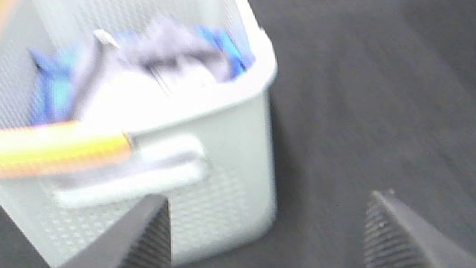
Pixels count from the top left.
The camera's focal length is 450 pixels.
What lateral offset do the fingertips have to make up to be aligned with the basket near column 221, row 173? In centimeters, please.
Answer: Close to 3.3 centimeters to the left.
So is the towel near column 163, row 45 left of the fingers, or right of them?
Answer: Left, that's it.
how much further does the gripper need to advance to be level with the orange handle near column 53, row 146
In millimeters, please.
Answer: 173 millimeters.
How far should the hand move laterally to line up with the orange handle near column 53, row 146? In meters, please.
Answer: About 0.139 meters to the left.
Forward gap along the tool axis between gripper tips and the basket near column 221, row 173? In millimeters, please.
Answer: That'd be 227 millimeters.
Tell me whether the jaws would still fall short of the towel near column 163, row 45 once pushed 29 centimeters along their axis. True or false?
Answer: True.
